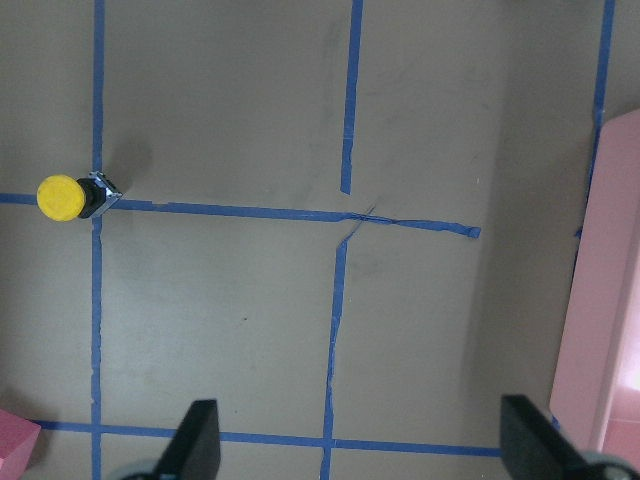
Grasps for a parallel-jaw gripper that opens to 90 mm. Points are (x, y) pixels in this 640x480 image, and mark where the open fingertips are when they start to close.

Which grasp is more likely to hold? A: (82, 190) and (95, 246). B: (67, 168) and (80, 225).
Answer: B

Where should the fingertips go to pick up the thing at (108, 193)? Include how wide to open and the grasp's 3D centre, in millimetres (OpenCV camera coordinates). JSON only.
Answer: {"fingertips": [[39, 170], [113, 226]], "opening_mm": 78, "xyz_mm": [-214, -33, 397]}

